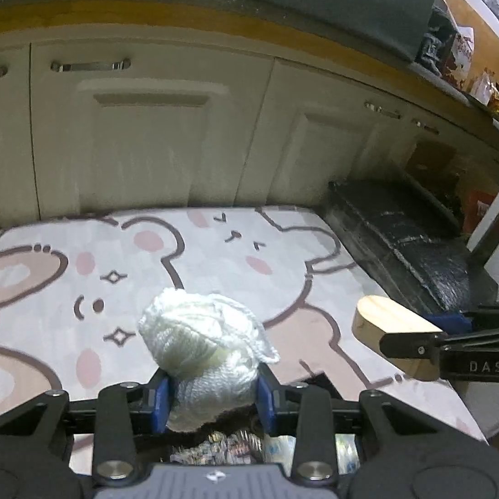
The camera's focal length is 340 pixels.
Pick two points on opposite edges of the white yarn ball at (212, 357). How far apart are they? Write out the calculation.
Real size ≈ 4.8 cm
Edge pixels: (193, 293), (230, 412)
Size in the image = √((230 - 193)² + (412 - 293)²) = 125 px
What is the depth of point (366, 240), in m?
0.527
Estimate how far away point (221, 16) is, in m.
0.341
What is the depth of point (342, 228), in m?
0.576
